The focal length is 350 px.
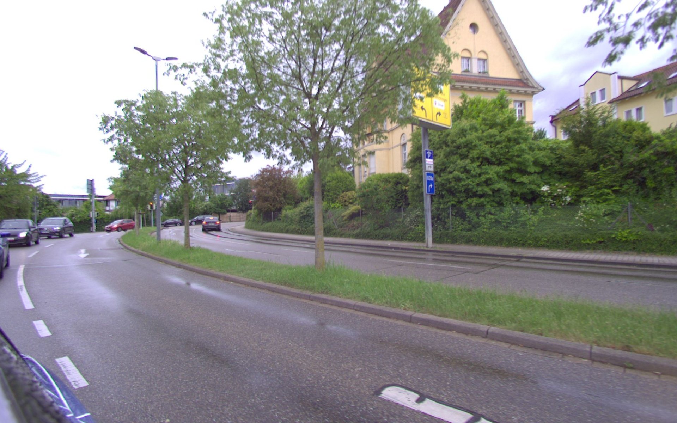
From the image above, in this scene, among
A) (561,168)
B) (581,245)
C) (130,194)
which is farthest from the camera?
(130,194)

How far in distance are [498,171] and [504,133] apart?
1641mm

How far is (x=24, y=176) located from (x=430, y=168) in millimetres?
37728

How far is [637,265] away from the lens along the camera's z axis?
32.7 ft

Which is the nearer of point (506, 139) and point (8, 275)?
point (8, 275)

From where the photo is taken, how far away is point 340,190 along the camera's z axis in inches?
1070

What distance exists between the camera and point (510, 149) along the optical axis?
50.3 feet

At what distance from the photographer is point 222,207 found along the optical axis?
71.0 meters

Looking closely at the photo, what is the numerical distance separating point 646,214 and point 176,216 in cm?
7054

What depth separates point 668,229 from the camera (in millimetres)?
11716

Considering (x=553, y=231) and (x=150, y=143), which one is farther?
(x=553, y=231)

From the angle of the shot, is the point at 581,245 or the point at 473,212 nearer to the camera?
the point at 581,245

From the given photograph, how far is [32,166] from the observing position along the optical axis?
32893 millimetres

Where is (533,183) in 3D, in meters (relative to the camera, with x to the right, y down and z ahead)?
(8.71, -1.13, 15.30)

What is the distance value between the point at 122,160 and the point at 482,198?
70.2 ft

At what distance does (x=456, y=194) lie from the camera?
16077 mm

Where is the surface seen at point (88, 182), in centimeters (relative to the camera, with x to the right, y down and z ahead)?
(-3688, -403, 5294)

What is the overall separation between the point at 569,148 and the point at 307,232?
51.8 feet

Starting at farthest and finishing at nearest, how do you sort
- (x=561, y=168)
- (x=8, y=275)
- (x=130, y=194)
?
(x=130, y=194)
(x=561, y=168)
(x=8, y=275)

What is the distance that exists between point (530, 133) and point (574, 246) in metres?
5.34

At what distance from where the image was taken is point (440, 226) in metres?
16.8

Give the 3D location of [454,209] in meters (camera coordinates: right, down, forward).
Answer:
(5.68, -0.05, 16.44)

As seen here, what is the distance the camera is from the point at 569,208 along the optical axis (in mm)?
14609
